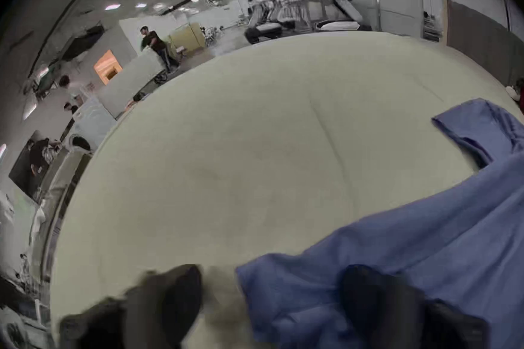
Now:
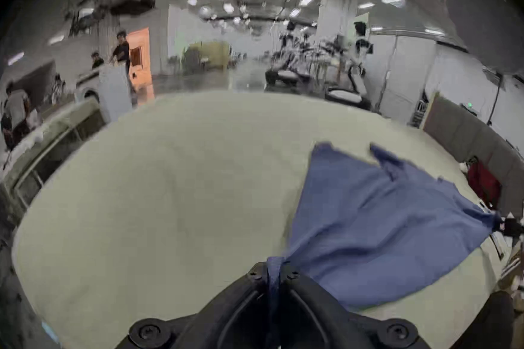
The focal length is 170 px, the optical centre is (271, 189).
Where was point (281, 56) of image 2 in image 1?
[253, 11]
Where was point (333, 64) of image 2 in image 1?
out of view
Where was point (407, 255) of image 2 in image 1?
out of view
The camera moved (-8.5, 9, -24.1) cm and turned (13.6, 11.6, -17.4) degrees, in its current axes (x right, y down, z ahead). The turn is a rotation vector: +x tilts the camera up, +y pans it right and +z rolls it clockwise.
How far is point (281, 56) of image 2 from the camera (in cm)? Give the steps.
In image 1: (253, 11)
Lens distortion: too large to triangulate
Estimated depth ≈ 289.0 cm
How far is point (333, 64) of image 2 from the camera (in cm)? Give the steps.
In image 1: out of view, so can't triangulate
Estimated depth ≈ 280.3 cm
